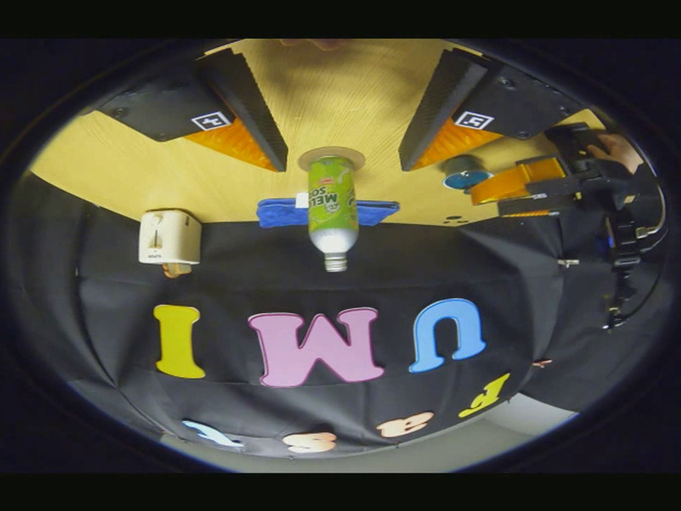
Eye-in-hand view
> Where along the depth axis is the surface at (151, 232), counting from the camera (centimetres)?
41.6
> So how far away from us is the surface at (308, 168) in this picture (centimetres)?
33.2
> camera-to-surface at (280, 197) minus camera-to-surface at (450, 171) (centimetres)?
17.2
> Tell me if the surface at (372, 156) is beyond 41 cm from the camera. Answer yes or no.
no
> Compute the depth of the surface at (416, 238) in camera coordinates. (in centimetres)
76.4
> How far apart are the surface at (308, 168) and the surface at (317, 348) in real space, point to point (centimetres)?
53.3
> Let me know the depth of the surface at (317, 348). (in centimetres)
61.4
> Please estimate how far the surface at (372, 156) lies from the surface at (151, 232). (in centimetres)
52.1
